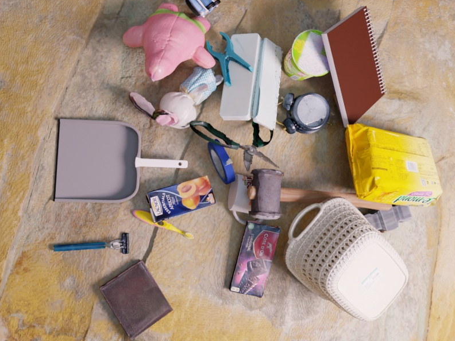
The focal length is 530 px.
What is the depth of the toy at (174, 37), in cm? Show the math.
Edge pixels: (122, 41), (205, 41)
True size ≈ 16.4 cm
Size in the image = 205 − 122 = 83 px
Depth = focal length × true size / size in the image = 530 × 16.4 / 83 = 104.7 cm
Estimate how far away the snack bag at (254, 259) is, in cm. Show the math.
Edge pixels: (264, 224), (245, 294)
True size ≈ 14.9 cm
Size in the image = √((264 − 245)² + (294 − 224)²) = 73 px
Depth = focal length × true size / size in the image = 530 × 14.9 / 73 = 108.2 cm
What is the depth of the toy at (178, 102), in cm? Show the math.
Edge pixels: (139, 110), (223, 78)
True size ≈ 18.5 cm
Size in the image = √((223 − 139)² + (110 − 78)²) = 90 px
Depth = focal length × true size / size in the image = 530 × 18.5 / 90 = 108.9 cm
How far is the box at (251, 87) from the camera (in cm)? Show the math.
Edge pixels: (256, 33), (243, 121)
True size ≈ 18.8 cm
Size in the image = √((256 − 243)² + (121 − 33)²) = 89 px
Depth = focal length × true size / size in the image = 530 × 18.8 / 89 = 112.0 cm
